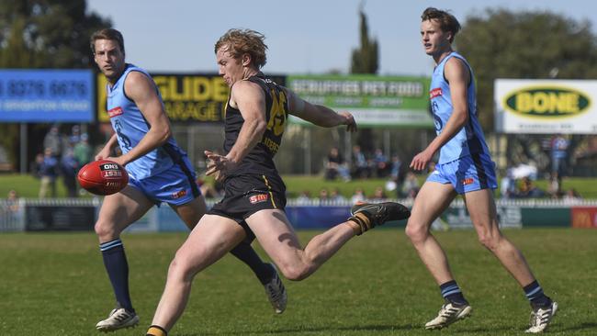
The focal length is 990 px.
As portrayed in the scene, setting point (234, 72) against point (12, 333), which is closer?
point (234, 72)

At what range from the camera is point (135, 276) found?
12977 millimetres

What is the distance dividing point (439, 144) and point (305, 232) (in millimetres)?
17380

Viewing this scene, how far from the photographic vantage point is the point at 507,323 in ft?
25.7

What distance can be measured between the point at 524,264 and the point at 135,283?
6082mm

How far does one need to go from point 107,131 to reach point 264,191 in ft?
146

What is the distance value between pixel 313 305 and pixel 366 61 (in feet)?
137

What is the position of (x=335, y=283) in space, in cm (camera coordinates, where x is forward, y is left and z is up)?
(1176, -44, -136)

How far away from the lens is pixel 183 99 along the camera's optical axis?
32750mm

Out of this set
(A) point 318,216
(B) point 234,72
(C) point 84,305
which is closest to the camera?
(B) point 234,72

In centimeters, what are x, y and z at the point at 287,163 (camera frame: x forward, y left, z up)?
(4622, 53, 19)

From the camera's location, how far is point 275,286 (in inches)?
306

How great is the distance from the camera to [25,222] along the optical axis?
2555cm

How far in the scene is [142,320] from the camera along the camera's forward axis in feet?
28.1

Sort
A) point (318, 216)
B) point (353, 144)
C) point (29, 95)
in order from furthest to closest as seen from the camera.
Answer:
point (353, 144) → point (29, 95) → point (318, 216)

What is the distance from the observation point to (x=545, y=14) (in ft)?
217

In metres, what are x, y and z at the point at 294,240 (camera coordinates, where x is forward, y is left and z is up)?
(6.18, 0.03, -0.45)

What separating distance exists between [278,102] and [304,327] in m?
2.28

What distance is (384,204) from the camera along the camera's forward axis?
6832mm

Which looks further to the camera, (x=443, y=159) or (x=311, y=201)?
(x=311, y=201)

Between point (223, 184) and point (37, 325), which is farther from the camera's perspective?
point (37, 325)

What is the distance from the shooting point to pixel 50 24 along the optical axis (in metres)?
66.8

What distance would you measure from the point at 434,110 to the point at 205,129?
40.8 metres
